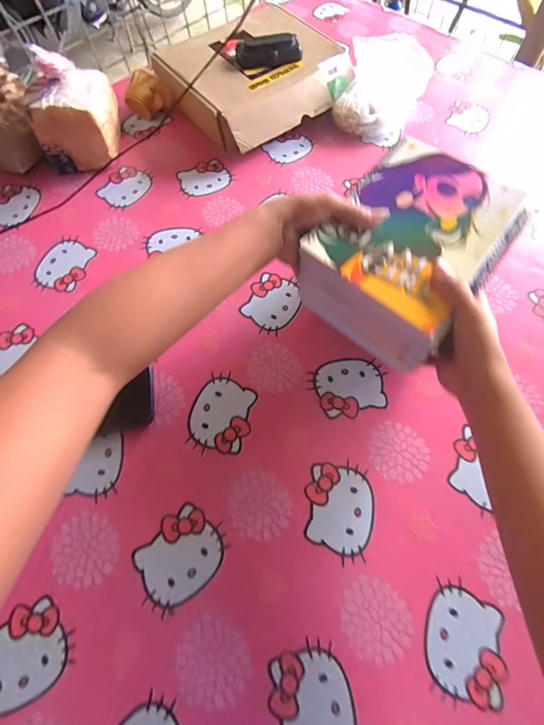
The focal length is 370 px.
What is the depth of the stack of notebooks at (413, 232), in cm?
41.7
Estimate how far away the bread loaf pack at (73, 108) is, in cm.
56.6
